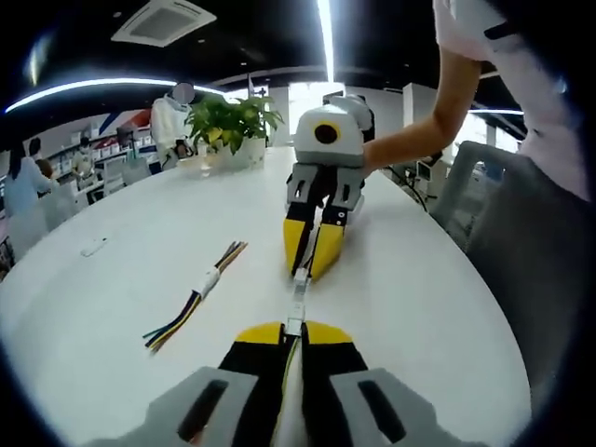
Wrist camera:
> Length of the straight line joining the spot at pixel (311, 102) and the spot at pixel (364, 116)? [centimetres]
Somewhere around 584.5 centimeters.
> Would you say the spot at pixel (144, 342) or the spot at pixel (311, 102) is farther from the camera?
My answer is the spot at pixel (311, 102).
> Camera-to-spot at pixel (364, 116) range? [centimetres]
18.6 centimeters, roughly.
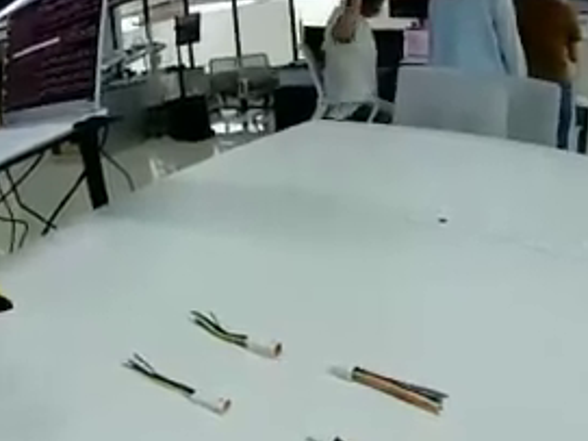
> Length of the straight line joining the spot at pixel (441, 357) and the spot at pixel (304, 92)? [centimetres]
Somewhere around 451.2 centimeters.
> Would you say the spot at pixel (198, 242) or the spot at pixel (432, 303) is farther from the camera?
My answer is the spot at pixel (198, 242).
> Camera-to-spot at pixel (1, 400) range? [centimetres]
28.3 centimeters, roughly.
